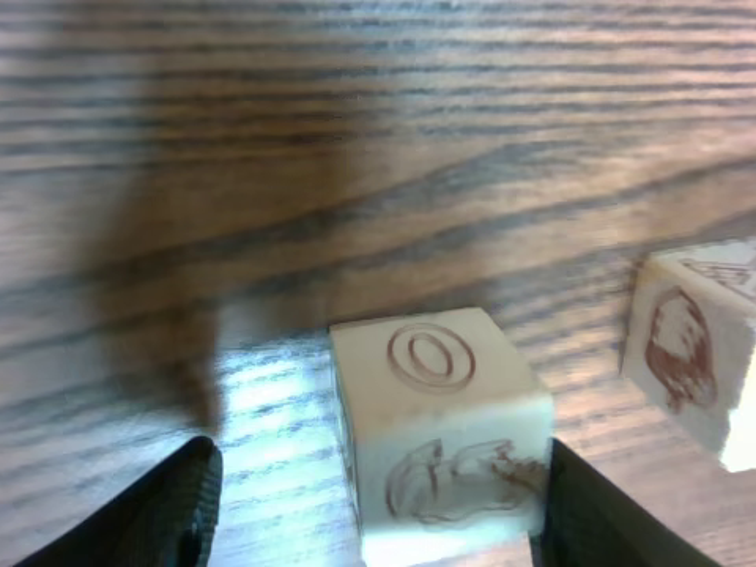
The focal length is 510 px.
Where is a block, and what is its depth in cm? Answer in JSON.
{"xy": [748, 361], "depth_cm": 8.1}
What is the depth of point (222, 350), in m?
0.095
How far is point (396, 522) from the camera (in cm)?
7.7
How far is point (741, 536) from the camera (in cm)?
15.3
